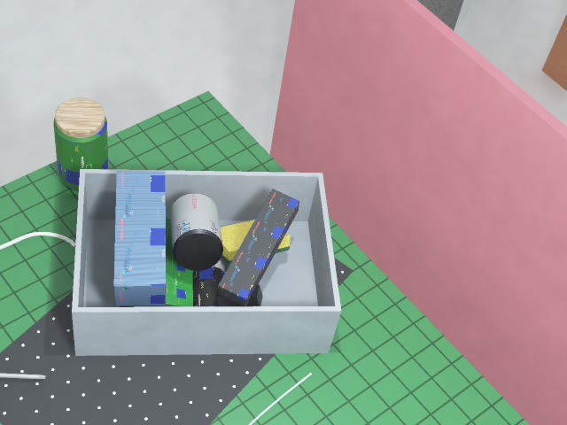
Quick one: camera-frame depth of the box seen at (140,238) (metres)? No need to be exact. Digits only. 1.4
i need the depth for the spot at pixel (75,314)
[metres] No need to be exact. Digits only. 1.4
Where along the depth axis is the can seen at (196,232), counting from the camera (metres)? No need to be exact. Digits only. 1.4
